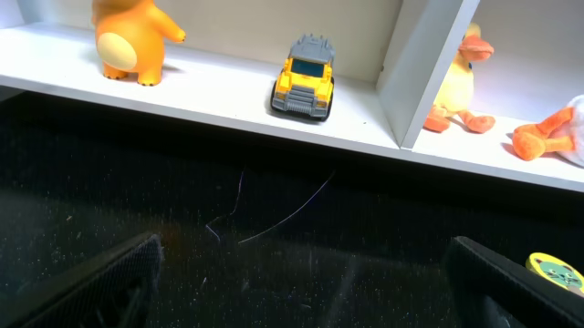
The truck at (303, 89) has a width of 5.1cm.
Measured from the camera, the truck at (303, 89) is 28.2cm away.
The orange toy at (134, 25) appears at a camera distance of 29.1cm.
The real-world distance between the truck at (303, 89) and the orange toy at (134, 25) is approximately 17.9cm.
